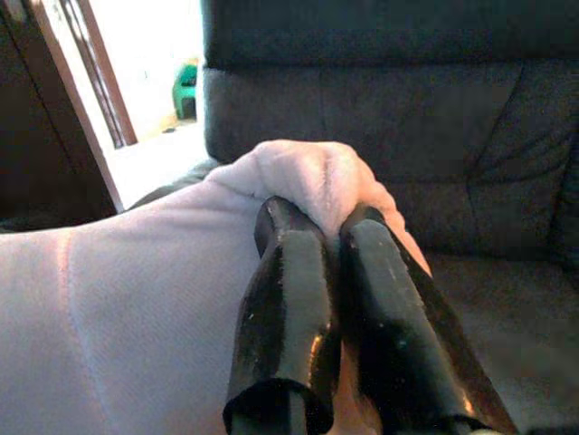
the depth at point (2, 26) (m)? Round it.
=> 0.98 m
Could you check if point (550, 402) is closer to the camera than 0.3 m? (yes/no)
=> No
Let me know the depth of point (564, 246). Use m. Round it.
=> 0.58 m
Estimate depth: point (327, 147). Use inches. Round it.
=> 4 in
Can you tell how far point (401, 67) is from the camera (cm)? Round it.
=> 59 cm
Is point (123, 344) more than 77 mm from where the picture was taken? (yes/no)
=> Yes
